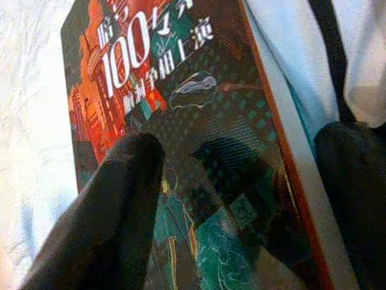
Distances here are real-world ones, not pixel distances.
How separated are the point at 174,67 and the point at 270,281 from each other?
0.267 ft

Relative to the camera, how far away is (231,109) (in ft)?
0.345

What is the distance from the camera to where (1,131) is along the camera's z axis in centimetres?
31.7

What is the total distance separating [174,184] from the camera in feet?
0.416

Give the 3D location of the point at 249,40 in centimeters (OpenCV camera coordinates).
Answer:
(1.8, -3.3, 10.1)

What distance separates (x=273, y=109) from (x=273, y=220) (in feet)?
0.104

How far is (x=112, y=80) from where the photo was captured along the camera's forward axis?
16.8 centimetres

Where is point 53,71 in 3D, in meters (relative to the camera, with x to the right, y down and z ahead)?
(-0.099, -0.053, 0.240)

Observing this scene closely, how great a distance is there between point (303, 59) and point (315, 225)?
49mm

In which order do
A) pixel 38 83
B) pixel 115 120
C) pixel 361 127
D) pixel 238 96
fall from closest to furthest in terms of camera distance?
pixel 361 127
pixel 238 96
pixel 115 120
pixel 38 83

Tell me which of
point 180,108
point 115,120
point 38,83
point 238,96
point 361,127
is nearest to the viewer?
point 361,127

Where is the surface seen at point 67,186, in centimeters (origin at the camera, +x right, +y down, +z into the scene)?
(-7.8, 2.5, 21.3)

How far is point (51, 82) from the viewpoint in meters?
0.242

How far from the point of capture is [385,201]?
0.067 meters

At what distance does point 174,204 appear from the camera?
0.420ft

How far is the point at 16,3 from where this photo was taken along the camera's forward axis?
32.7 centimetres

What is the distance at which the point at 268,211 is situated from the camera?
0.310 feet

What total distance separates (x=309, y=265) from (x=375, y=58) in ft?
0.184

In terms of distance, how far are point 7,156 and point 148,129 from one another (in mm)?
216

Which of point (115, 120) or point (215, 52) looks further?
point (115, 120)

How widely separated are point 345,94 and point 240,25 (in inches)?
1.55

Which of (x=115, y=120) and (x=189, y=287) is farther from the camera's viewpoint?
(x=115, y=120)
